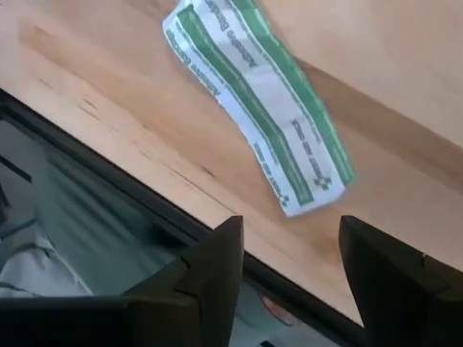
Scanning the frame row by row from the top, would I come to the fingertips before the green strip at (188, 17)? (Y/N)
N.

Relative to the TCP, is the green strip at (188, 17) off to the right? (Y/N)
N.

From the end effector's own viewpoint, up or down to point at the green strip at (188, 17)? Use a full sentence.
In the camera picture, the vertical way to aim at the green strip at (188, 17) is up.

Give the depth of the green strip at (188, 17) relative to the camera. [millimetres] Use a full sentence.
The z-distance from the camera to the green strip at (188, 17) is 112 mm.

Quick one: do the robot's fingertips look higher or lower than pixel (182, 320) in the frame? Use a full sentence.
The robot's fingertips are higher in the frame.

